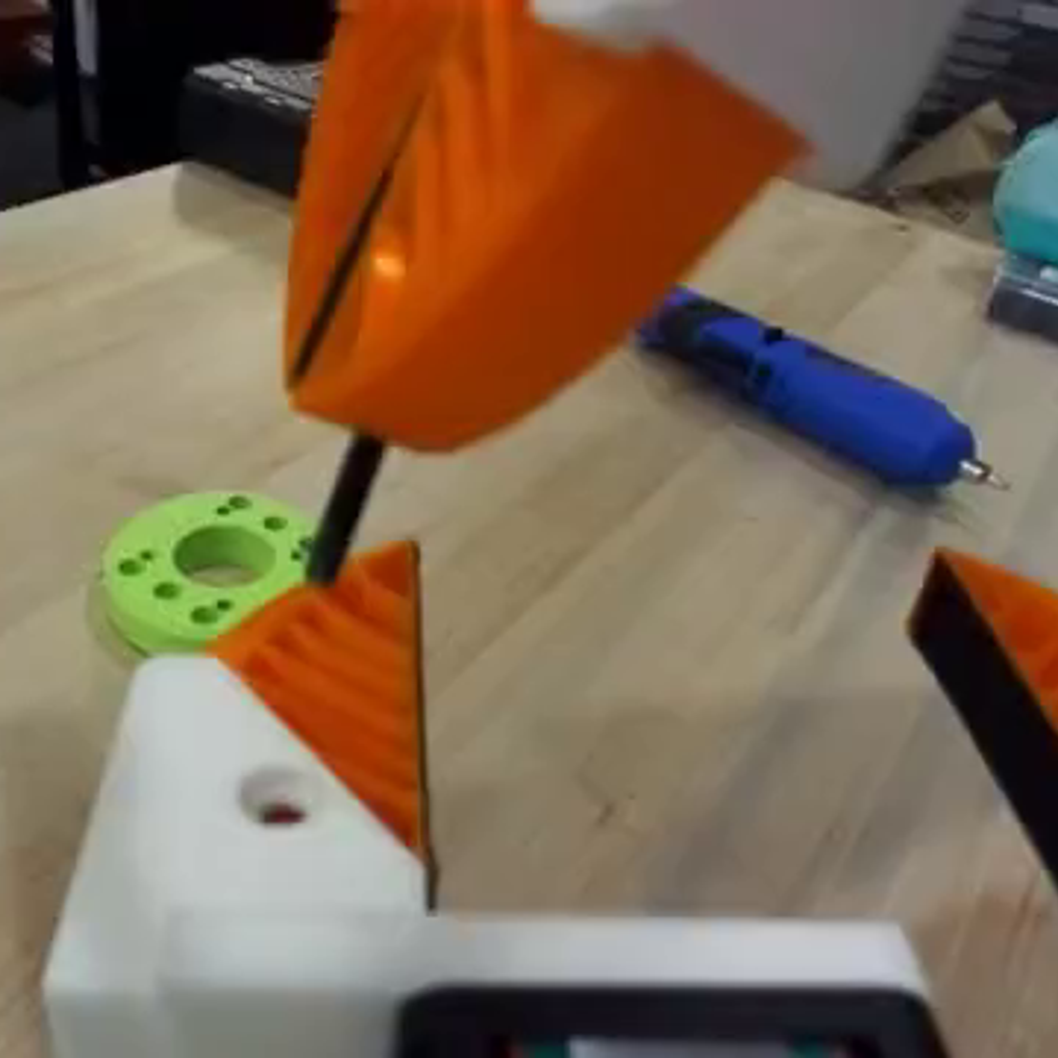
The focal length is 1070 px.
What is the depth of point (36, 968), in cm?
29.2
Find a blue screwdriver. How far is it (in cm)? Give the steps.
Pixel: (883, 424)
Endpoints: (809, 437), (846, 363)
Span in the image = sqrt((846 - 809)**2 + (437 - 363)**2) = 83 px
Actual span ~ 4.1 cm
Distance = focal length * actual span / span in the image = 1070 * 4.1 / 83 = 52.9 cm
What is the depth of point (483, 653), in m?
0.412
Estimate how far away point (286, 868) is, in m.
0.132
